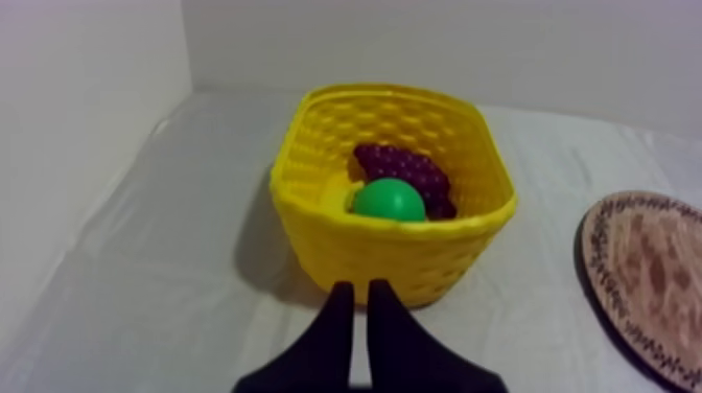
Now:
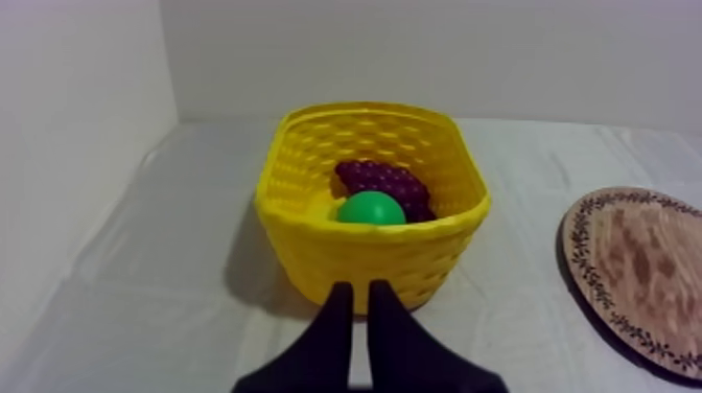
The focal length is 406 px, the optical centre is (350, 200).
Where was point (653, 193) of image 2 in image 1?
[673, 200]
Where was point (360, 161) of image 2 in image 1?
[381, 145]
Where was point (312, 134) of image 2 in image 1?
[333, 114]
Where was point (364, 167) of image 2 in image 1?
[384, 152]
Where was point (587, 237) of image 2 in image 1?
[606, 241]
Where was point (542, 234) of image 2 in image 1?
[561, 234]
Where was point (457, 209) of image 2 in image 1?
[479, 204]
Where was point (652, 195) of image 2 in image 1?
[672, 202]
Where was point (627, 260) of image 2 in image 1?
[643, 268]
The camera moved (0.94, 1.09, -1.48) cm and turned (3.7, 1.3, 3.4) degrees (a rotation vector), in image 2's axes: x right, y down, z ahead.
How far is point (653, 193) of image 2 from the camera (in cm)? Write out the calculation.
In image 1: (673, 200)
Lens distortion: too large to triangulate
Depth by eye ~ 43.7 cm
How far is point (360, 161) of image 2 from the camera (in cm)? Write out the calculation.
In image 1: (381, 145)
Lens distortion: small
Corrected for the turn = (381, 145) rotated by (-3.7, -1.3, -3.4) degrees = (369, 170)
Shift in x = 369 - 360 = 9 px, too small to triangulate
Depth by eye ~ 48.5 cm
